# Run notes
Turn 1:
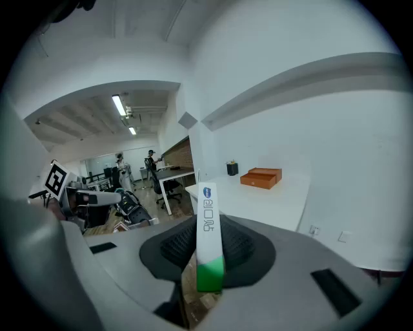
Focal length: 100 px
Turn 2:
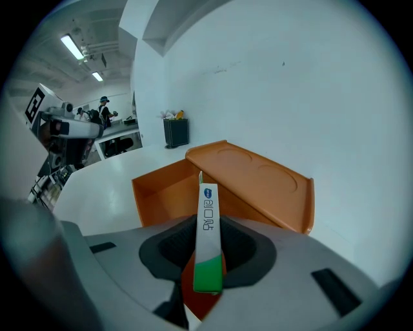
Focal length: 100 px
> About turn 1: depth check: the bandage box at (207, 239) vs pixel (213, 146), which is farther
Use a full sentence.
Of the two, the bandage box at (207, 239) and pixel (213, 146), the farther is pixel (213, 146).
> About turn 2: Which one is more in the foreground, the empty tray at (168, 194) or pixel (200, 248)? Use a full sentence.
In the comparison between the empty tray at (168, 194) and pixel (200, 248), the closer to the camera is pixel (200, 248).
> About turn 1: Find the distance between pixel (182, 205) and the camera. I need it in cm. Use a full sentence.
Relative to the camera, pixel (182, 205) sits at a depth of 214 centimetres.
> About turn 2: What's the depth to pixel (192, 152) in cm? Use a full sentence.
The camera is separated from pixel (192, 152) by 22 centimetres.
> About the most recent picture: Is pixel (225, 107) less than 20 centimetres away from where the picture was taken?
No
